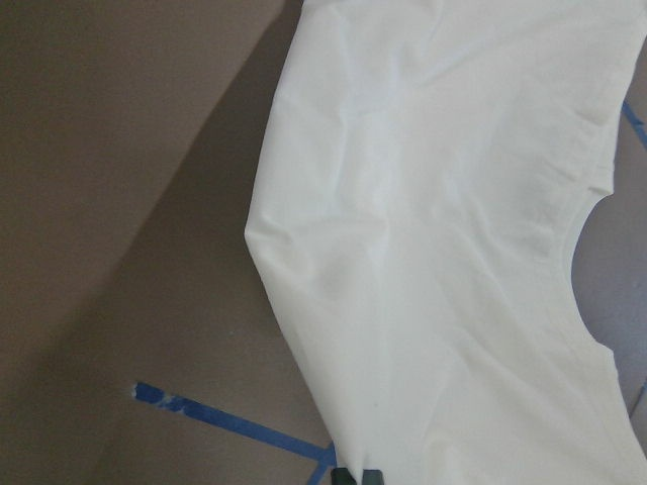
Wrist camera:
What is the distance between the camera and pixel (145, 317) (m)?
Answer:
0.27 meters.
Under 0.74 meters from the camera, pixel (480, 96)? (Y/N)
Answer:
Y.
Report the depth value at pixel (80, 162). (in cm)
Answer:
24 centimeters.
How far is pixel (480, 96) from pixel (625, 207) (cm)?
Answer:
22 centimeters.
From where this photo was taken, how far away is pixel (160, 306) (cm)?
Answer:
27 centimeters.
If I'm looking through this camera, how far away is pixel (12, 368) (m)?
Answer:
0.24 meters.
